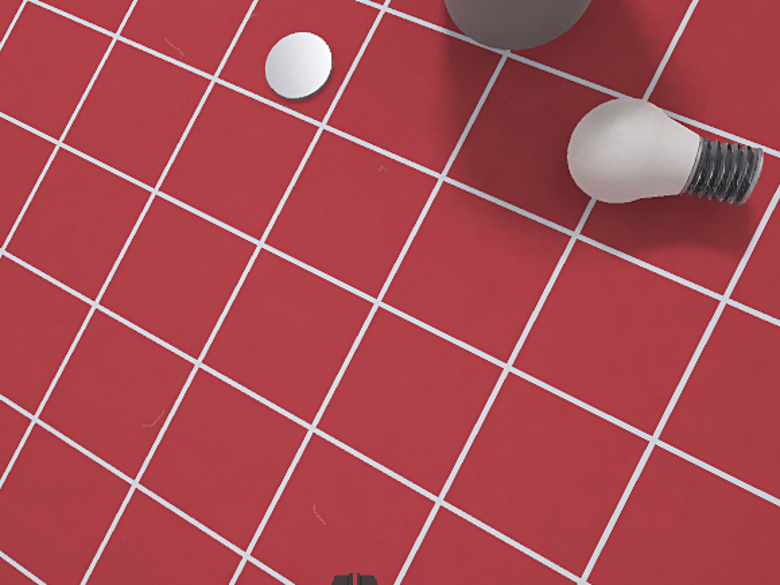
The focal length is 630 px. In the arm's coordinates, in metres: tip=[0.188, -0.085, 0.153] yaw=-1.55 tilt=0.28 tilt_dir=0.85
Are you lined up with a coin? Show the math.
Coin: at (299, 66)
Going straight down, the gripper lands at: (393, 532)
Error right in the image ~ -0.033 m
Error up in the image ~ 0.161 m
Image right, in the arm's axes = (cos(yaw), sin(yaw)) = (cos(-1.55), sin(-1.55)) = (0.021, -1.000)
Image up, in the arm's axes = (-sin(yaw), cos(yaw)) = (1.000, 0.021)
Move = error right * image right + error up * image up = -0.033 * (0.021, -1.000) + 0.161 * (1.000, 0.021) = (0.160, 0.036) m
New position = tip + move = (0.188, -0.085) + (0.160, 0.036) = (0.348, -0.049) m
Distance to move = sqrt(0.160**2 + 0.036**2) = 0.164 m
Lined up (within 0.02 m)? 0.164 >= 0.02, so no
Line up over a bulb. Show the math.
Bulb: at (655, 157)
Going straight down, the gripper lands at: (393, 532)
Error right in the image ~ 0.077 m
Error up in the image ~ 0.107 m
Image right, in the arm's axes = (cos(yaw), sin(yaw)) = (cos(-1.55), sin(-1.55)) = (0.021, -1.000)
Image up, in the arm's axes = (-sin(yaw), cos(yaw)) = (1.000, 0.021)
Move = error right * image right + error up * image up = 0.077 * (0.021, -1.000) + 0.107 * (1.000, 0.021) = (0.109, -0.075) m
New position = tip + move = (0.188, -0.085) + (0.109, -0.075) = (0.297, -0.160) m
Distance to move = sqrt(0.109**2 + (-0.075)**2) = 0.132 m
Already lined up (within 0.02 m)? 0.132 >= 0.02, so no
